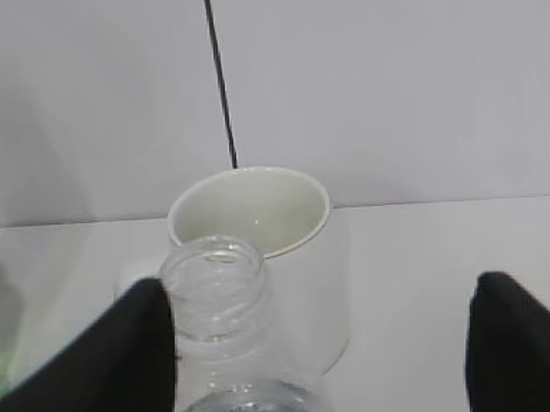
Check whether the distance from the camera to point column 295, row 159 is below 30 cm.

No

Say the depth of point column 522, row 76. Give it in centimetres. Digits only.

42.2

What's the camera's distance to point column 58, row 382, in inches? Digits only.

3.5

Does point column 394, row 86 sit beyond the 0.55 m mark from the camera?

No

